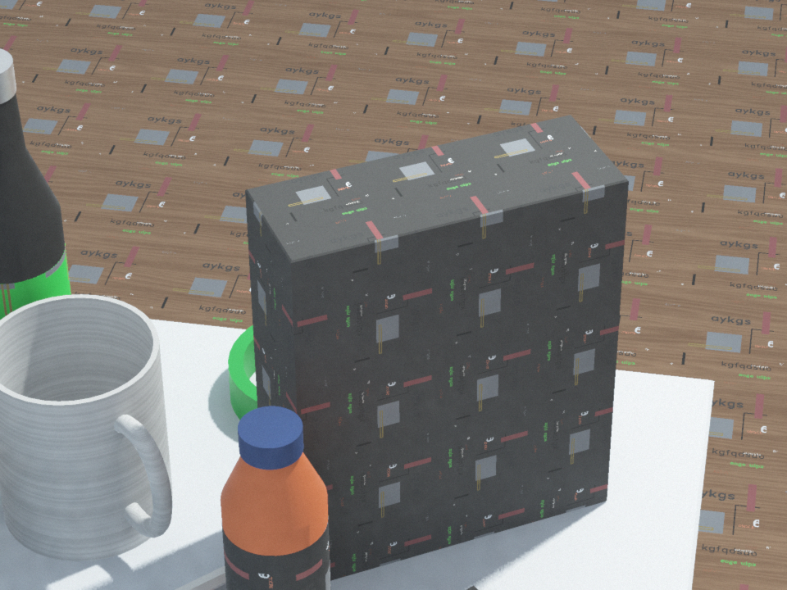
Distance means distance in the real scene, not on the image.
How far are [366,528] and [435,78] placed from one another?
6.718 feet

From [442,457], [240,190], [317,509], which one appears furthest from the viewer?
[240,190]

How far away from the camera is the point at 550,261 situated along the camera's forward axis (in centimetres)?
108.2

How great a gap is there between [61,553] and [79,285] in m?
1.619

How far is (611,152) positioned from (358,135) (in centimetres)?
34.1

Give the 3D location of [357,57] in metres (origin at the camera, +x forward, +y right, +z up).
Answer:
(3.186, -0.052, 0.338)

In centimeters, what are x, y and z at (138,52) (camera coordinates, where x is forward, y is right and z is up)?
(320.2, -36.4, 34.8)

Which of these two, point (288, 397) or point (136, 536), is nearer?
point (288, 397)

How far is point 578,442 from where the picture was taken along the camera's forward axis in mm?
1162

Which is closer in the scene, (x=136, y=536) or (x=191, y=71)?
(x=136, y=536)

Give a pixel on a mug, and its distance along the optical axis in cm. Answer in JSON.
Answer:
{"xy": [87, 447], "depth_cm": 111.8}

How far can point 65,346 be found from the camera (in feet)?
3.893

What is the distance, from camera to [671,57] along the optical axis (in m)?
3.180

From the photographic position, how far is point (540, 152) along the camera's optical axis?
1090 mm

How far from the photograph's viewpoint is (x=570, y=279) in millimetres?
1094

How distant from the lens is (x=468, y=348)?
3.589 ft

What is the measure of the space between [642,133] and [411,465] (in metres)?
1.951

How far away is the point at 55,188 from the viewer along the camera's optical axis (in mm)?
2929
